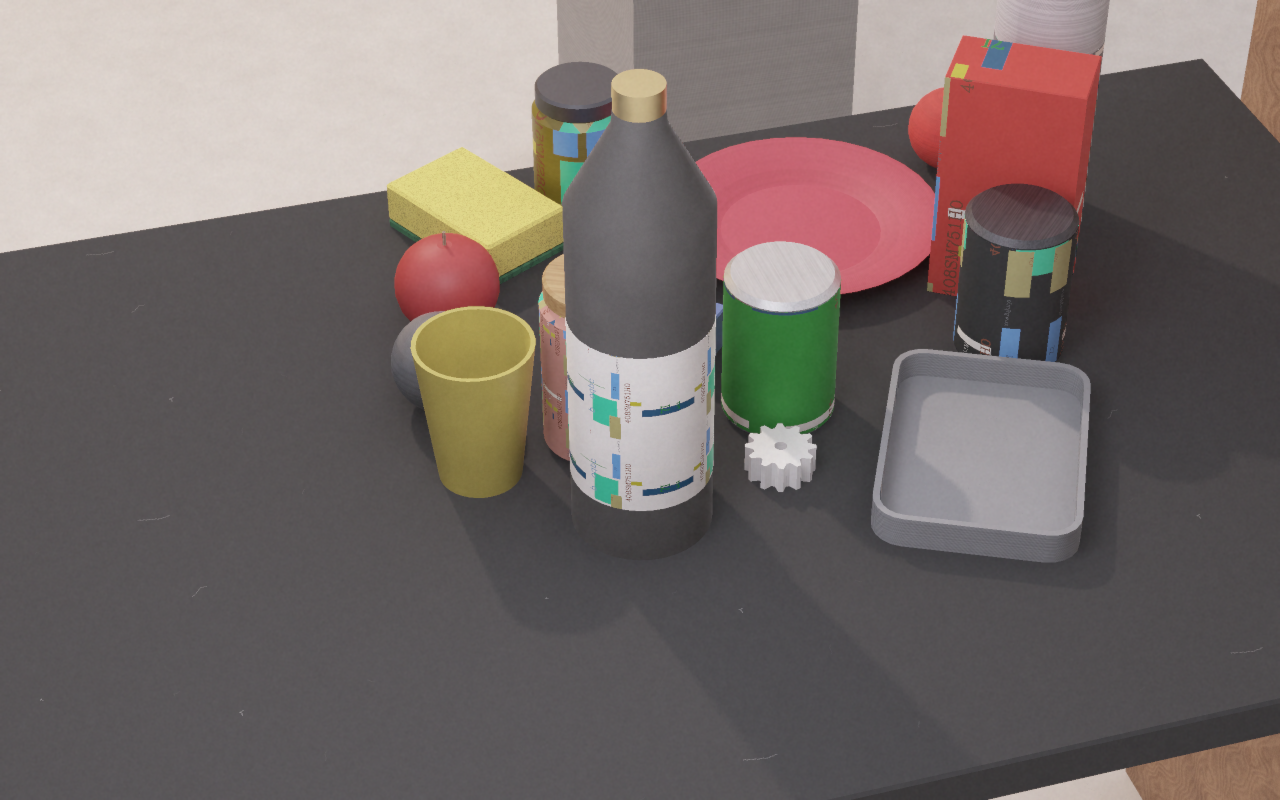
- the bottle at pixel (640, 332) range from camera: 1.39 meters
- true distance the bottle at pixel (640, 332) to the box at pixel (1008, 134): 0.36 meters
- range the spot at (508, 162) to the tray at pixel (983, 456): 1.92 meters
